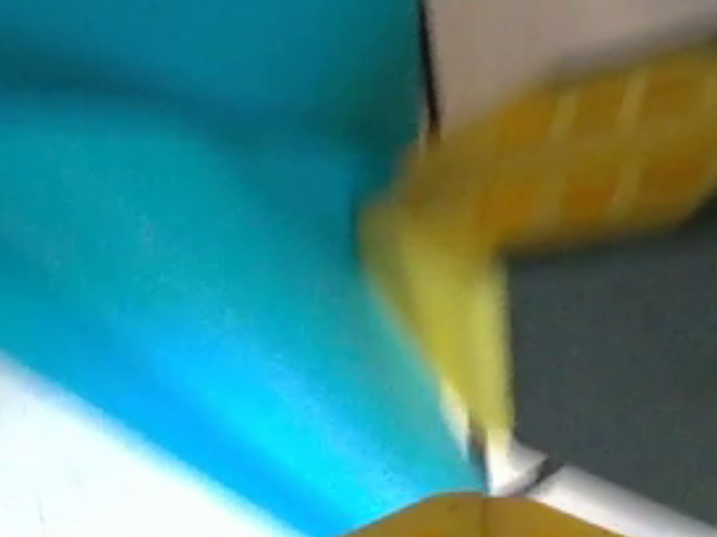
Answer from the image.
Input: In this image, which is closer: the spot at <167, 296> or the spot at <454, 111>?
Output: spot at <167, 296>
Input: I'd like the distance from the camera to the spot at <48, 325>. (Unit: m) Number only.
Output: 0.138
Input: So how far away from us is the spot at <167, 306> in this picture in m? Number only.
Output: 0.147
